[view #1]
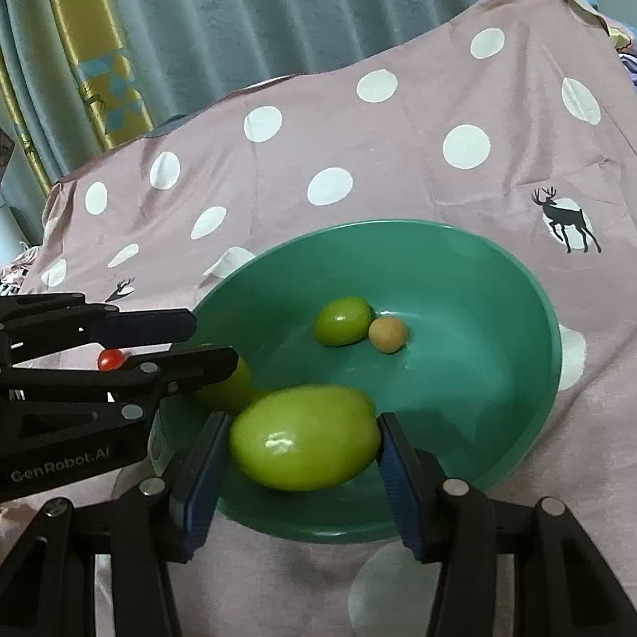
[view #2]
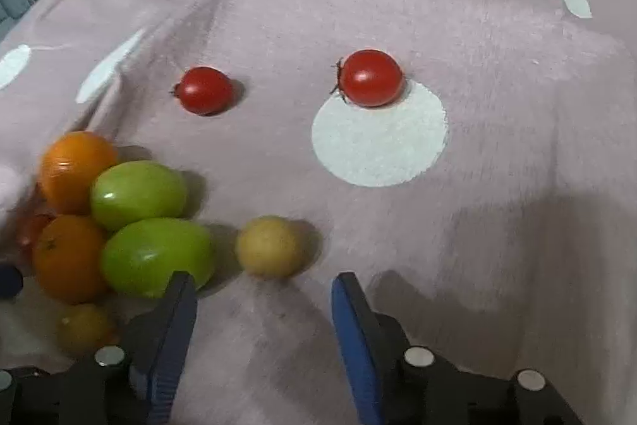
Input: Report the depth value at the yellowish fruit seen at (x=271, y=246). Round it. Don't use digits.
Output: Six inches.
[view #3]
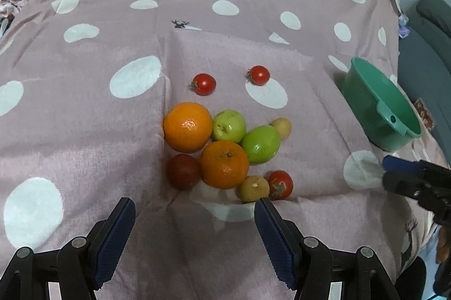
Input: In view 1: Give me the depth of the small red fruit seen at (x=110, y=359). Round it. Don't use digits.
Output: Twelve inches.
